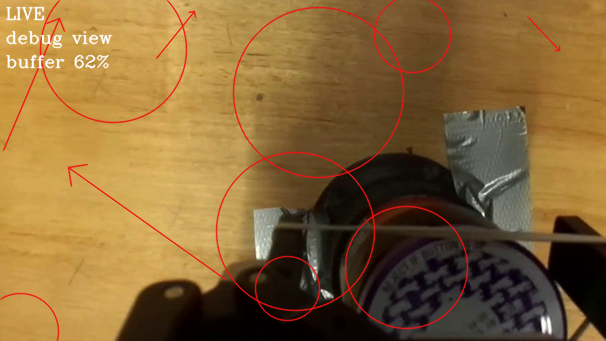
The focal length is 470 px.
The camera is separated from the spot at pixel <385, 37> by twenty-six centimetres.
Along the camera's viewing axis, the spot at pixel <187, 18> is twenty-seven centimetres out.
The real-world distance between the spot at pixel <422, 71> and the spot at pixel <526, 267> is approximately fifteen centimetres.
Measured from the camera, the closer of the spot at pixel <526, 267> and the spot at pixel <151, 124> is the spot at pixel <526, 267>.
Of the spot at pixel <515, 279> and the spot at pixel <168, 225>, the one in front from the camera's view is the spot at pixel <515, 279>.
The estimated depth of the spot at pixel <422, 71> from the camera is twenty-six centimetres.
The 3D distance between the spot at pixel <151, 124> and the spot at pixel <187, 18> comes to six centimetres.
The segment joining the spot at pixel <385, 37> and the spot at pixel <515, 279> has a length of sixteen centimetres.
